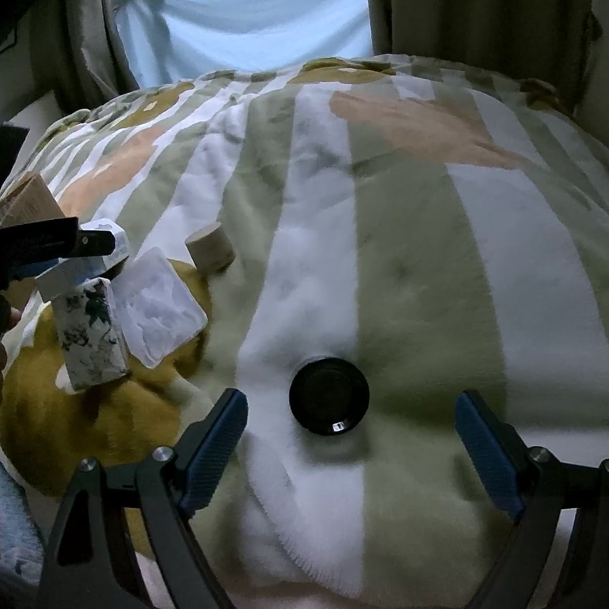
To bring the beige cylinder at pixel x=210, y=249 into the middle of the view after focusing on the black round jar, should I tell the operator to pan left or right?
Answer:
Left
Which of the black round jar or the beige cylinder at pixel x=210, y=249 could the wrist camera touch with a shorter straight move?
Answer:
The black round jar
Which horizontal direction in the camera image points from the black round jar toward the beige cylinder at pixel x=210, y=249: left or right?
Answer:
Left
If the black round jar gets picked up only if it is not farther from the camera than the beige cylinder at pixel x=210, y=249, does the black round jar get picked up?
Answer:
Yes
